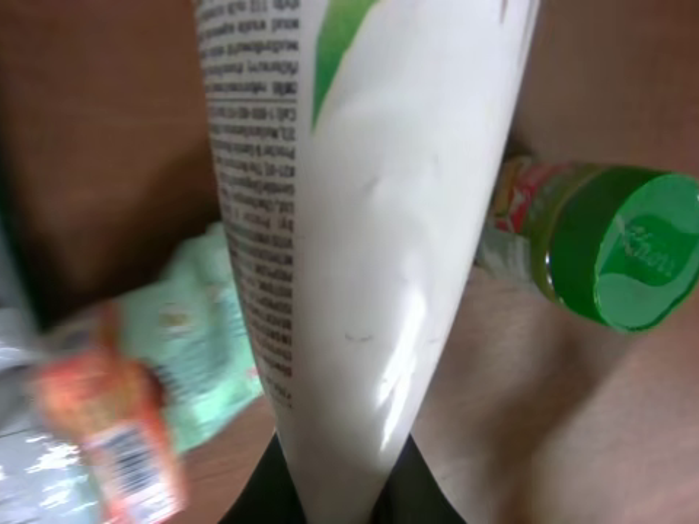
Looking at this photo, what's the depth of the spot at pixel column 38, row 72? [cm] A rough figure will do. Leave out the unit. 17
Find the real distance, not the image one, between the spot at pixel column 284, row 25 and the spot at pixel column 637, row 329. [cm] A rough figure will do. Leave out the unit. 20
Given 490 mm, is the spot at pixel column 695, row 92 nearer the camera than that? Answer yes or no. yes
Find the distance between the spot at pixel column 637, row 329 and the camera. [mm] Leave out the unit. 195
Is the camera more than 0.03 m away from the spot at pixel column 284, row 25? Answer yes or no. yes
